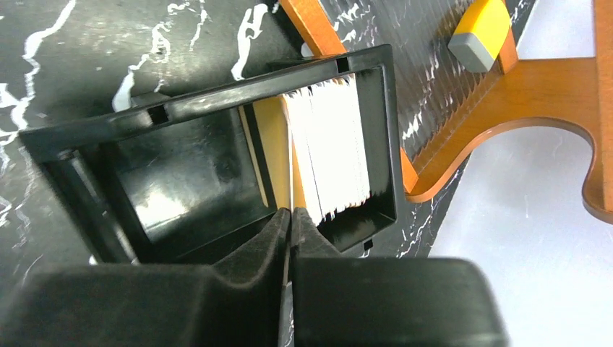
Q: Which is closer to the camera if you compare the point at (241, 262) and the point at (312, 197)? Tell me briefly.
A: Closer: the point at (241, 262)
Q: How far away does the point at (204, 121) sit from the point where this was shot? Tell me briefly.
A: Close to 20.5 cm.
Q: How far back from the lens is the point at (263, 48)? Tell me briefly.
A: 21.2 cm.
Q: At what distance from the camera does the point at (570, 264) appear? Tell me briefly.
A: Around 30.3 cm.
